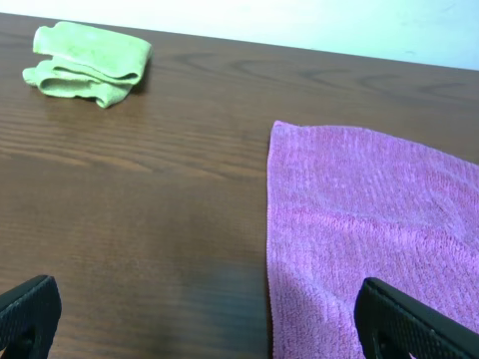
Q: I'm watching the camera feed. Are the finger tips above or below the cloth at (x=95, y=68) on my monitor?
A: below
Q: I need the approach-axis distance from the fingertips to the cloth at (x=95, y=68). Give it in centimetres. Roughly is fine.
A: 32
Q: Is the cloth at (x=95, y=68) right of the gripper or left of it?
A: left
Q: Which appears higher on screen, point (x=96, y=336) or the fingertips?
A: the fingertips
